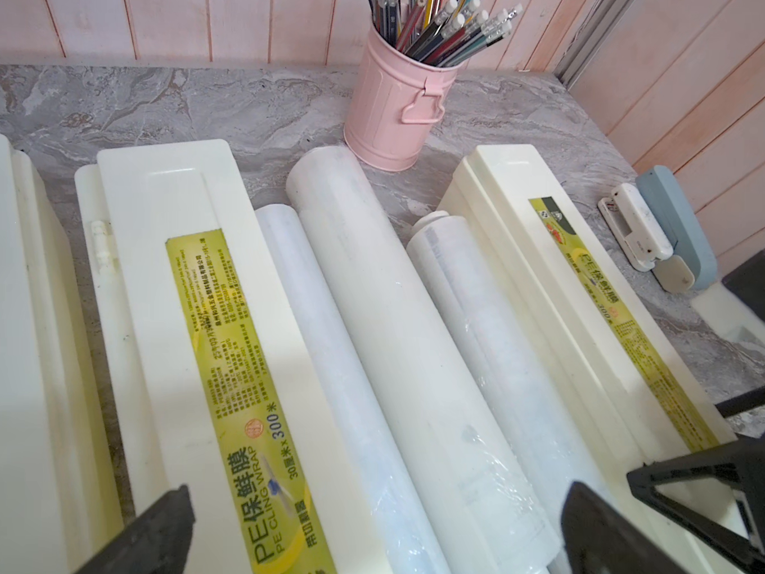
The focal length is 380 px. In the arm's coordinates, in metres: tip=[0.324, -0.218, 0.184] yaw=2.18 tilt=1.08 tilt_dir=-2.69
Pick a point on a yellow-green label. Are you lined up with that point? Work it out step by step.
Yellow-green label: pixel (289, 554)
Where the gripper would land if it went straight down: (320, 524)
Error right in the image ~ -0.012 m
Error up in the image ~ -0.010 m
Image right, in the arm's axes = (cos(yaw), sin(yaw)) = (cos(2.18), sin(2.18)) = (-0.572, 0.820)
Image up, in the arm's axes = (-sin(yaw), cos(yaw)) = (-0.820, -0.572)
Move = error right * image right + error up * image up = -0.012 * (-0.572, 0.820) + (-0.010) * (-0.820, -0.572) = (0.015, -0.004) m
New position = tip + move = (0.324, -0.218) + (0.015, -0.004) = (0.339, -0.222) m
Length of the move = sqrt(0.015**2 + (-0.004)**2) = 0.016 m
Lined up (within 0.02 m)? 0.016 < 0.02, so yes
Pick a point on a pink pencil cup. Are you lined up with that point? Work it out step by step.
Pink pencil cup: pixel (397, 104)
Where the gripper would land if it went straight down: (320, 524)
Error right in the image ~ 0.050 m
Error up in the image ~ 0.316 m
Image right, in the arm's axes = (cos(yaw), sin(yaw)) = (cos(2.18), sin(2.18)) = (-0.572, 0.820)
Image up, in the arm's axes = (-sin(yaw), cos(yaw)) = (-0.820, -0.572)
Move = error right * image right + error up * image up = 0.050 * (-0.572, 0.820) + 0.316 * (-0.820, -0.572) = (-0.288, -0.140) m
New position = tip + move = (0.324, -0.218) + (-0.288, -0.140) = (0.036, -0.358) m
Length of the move = sqrt((-0.288)**2 + (-0.140)**2) = 0.320 m
Lined up (within 0.02 m)? 0.320 >= 0.02, so no
